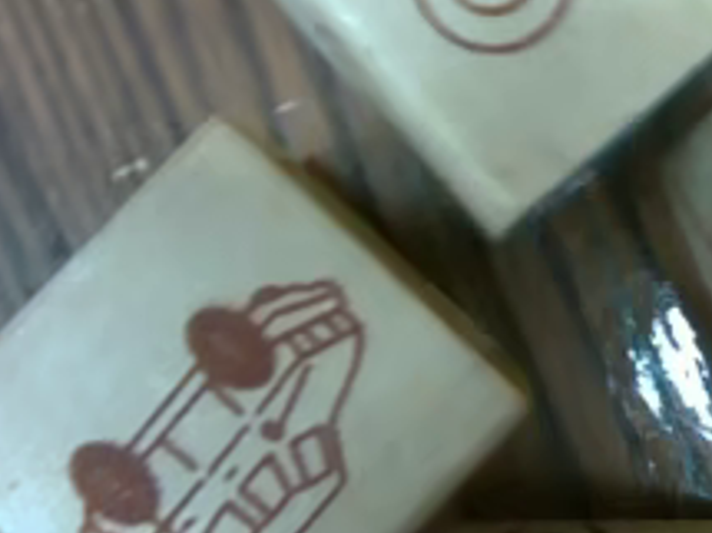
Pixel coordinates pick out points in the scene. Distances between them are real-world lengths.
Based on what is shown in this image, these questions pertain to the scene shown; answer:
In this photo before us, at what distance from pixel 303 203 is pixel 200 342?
0.011 m

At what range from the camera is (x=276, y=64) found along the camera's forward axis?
4.16 inches

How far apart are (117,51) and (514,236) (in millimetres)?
40

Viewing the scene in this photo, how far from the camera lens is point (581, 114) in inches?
2.82

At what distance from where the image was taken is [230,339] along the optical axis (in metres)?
0.075

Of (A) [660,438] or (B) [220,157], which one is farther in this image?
(A) [660,438]

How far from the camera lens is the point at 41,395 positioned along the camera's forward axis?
7.7 centimetres

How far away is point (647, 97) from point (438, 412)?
26 millimetres

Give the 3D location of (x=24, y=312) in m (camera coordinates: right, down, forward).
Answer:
(-0.021, 0.003, 0.077)

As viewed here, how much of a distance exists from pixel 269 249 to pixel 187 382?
0.010 meters

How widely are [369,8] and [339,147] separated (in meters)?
0.032

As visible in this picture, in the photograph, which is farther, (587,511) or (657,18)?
(587,511)

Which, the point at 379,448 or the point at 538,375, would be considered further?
the point at 538,375

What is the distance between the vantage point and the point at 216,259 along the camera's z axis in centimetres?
7.6

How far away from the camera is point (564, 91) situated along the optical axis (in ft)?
0.235

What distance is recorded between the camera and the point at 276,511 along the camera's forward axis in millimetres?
75

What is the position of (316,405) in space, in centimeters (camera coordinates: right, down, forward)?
(-0.2, 0.9, 7.5)

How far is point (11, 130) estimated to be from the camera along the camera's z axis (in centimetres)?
10.9

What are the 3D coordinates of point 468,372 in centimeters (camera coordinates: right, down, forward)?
(0.8, 0.7, 7.4)

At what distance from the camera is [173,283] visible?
76mm
